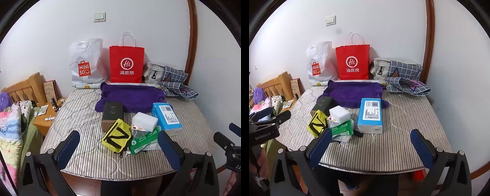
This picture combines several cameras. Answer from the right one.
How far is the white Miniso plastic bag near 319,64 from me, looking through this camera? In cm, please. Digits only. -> 55.6
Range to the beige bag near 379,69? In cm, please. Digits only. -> 64.0
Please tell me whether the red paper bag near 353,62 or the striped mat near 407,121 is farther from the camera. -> red paper bag
